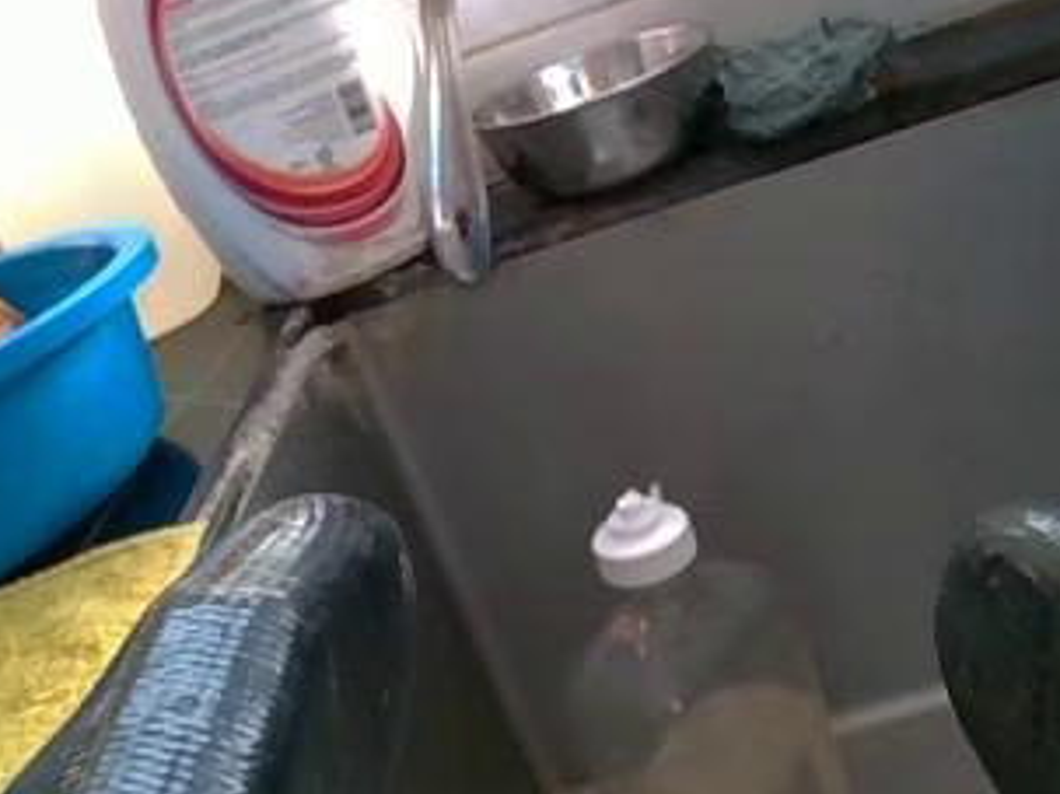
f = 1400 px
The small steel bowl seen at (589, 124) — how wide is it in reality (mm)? about 74 mm
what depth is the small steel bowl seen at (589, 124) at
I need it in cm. about 44.4 cm
